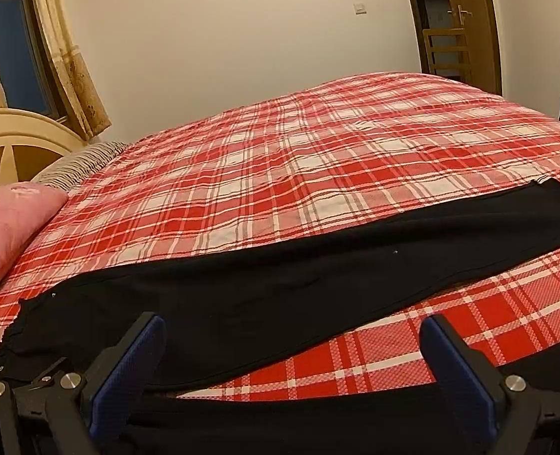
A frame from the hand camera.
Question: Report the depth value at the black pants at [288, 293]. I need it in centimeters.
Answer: Roughly 30.8 cm from the viewpoint.

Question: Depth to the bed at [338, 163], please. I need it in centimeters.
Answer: Depth: 52.1 cm.

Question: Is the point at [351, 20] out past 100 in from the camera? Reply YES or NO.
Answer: NO.

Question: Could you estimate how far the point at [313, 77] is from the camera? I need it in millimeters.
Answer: Estimated at 1996 mm.

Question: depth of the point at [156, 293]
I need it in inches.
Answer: About 14.1 in from the camera.

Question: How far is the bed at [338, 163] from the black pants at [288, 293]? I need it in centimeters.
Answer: Roughly 29.3 cm.

